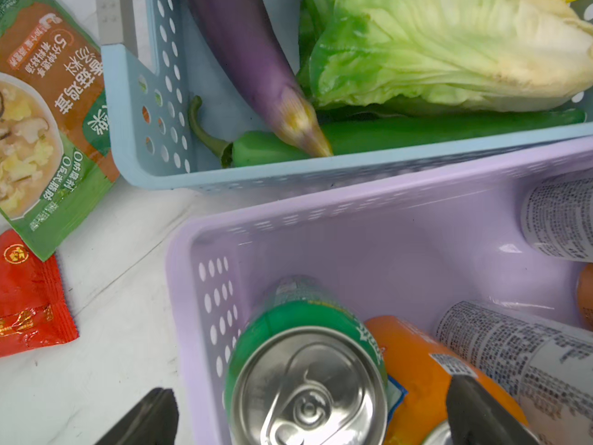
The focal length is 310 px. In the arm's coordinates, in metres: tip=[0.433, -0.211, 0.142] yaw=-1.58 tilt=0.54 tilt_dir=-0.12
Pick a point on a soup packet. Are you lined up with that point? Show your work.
Soup packet: pixel (7, 89)
Going straight down, the gripper lands at: (288, 385)
Gap right in the picture ≈ -0.178 m
Gap up in the picture ≈ 0.141 m
Picture right, in the arm's axes = (cos(yaw), sin(yaw)) = (cos(-1.58), sin(-1.58)) = (-0.009, -1.000)
Picture up, in the arm's axes = (-sin(yaw), cos(yaw)) = (1.000, -0.009)
Move = gap right × picture right + gap up × picture up = -0.178 × (-0.009, -1.000) + 0.141 × (1.000, -0.009) = (0.143, 0.177) m
New position = tip + move = (0.433, -0.211) + (0.143, 0.177) = (0.576, -0.034) m
Length of the move = √(0.143² + 0.177²) = 0.228 m
Lined up (within 0.02 m)? 0.228 ≥ 0.02, so no
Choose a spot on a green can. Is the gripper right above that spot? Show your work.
Green can: pixel (304, 387)
Going straight down, the gripper lands at: (288, 385)
Gap right in the picture ≈ 0.005 m
Gap up in the picture ≈ 0.000 m
Picture right, in the arm's axes = (cos(yaw), sin(yaw)) = (cos(-1.58), sin(-1.58)) = (-0.009, -1.000)
Picture up, in the arm's axes = (-sin(yaw), cos(yaw)) = (1.000, -0.009)
Move = gap right × picture right + gap up × picture up = 0.005 × (-0.009, -1.000) + 0.000 × (1.000, -0.009) = (0.000, -0.005) m
New position = tip + move = (0.433, -0.211) + (0.000, -0.005) = (0.433, -0.216) m
Length of the move = √(0.000² + (-0.005)²) = 0.005 m
Lined up (within 0.02 m)? 0.005 < 0.02, so yes
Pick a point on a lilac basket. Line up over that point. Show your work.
Lilac basket: pixel (414, 242)
Going straight down, the gripper lands at: (288, 385)
Gap right in the picture ≈ 0.095 m
Gap up in the picture ≈ 0.045 m
Picture right, in the arm's axes = (cos(yaw), sin(yaw)) = (cos(-1.58), sin(-1.58)) = (-0.009, -1.000)
Picture up, in the arm's axes = (-sin(yaw), cos(yaw)) = (1.000, -0.009)
Move = gap right × picture right + gap up × picture up = 0.095 × (-0.009, -1.000) + 0.045 × (1.000, -0.009) = (0.044, -0.095) m
New position = tip + move = (0.433, -0.211) + (0.044, -0.095) = (0.477, -0.306) m
Length of the move = √(0.044² + (-0.095)²) = 0.105 m
Lined up before moving (within 0.02 m)? 0.105 ≥ 0.02, so no
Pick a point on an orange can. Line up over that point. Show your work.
Orange can: pixel (423, 364)
Going straight down, the gripper lands at: (288, 385)
Gap right in the picture ≈ 0.060 m
Gap up in the picture ≈ -0.004 m
Picture right, in the arm's axes = (cos(yaw), sin(yaw)) = (cos(-1.58), sin(-1.58)) = (-0.009, -1.000)
Picture up, in the arm's axes = (-sin(yaw), cos(yaw)) = (1.000, -0.009)
Move = gap right × picture right + gap up × picture up = 0.060 × (-0.009, -1.000) + (-0.004) × (1.000, -0.009) = (-0.005, -0.060) m
New position = tip + move = (0.433, -0.211) + (-0.005, -0.060) = (0.428, -0.271) m
Length of the move = √((-0.005)² + (-0.060)²) = 0.060 m
Lined up before moving (within 0.02 m)? 0.060 ≥ 0.02, so no
